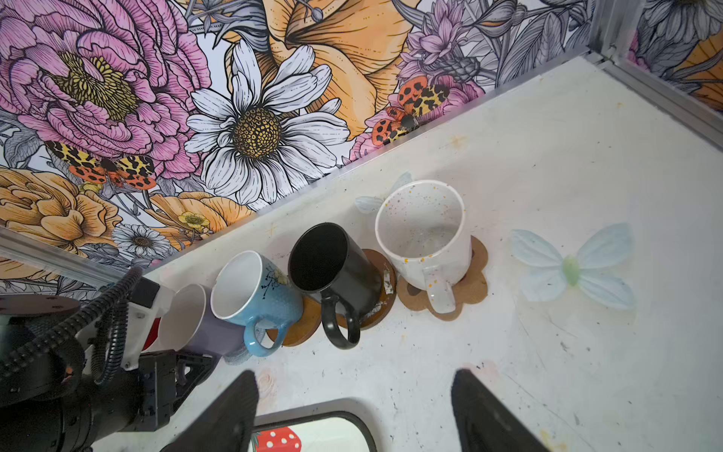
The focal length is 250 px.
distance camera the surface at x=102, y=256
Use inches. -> 26.7 in
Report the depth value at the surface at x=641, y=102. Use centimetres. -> 30.9 cm
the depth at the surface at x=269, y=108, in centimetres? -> 43.2 cm
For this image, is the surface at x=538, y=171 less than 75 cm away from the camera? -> yes
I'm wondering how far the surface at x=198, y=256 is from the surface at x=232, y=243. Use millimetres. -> 113 mm
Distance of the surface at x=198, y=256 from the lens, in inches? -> 23.7 in
